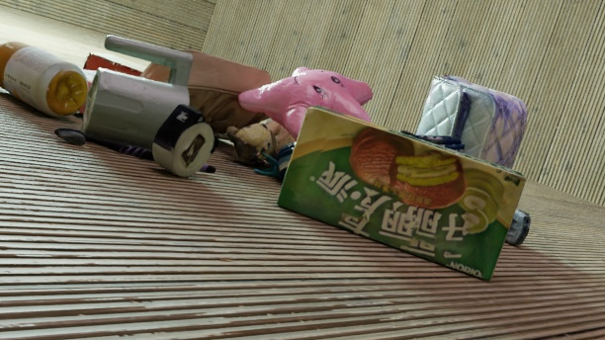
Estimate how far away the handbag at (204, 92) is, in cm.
129.4
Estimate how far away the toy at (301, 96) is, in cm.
124.3
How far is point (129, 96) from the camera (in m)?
0.98
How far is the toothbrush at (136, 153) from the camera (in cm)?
97.2
